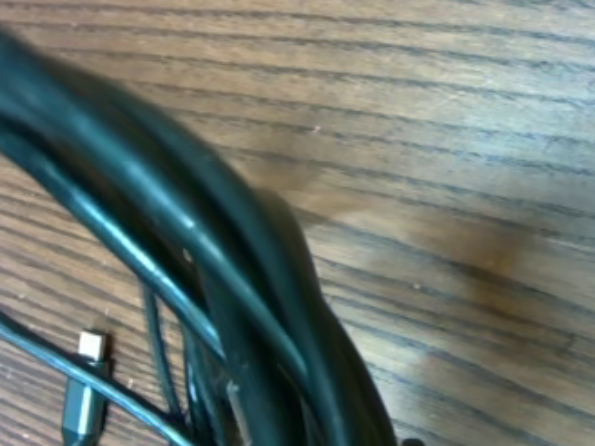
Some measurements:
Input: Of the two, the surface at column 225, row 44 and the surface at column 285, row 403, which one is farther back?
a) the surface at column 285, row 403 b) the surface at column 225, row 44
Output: b
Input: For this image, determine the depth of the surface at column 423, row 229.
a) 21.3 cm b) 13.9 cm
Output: b
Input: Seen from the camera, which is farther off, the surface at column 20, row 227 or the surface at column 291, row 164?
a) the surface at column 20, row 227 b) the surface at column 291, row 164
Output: a
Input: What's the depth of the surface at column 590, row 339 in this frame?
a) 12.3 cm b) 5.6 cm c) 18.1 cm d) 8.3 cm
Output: a
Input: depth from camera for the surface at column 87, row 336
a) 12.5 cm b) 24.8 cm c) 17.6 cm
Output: c
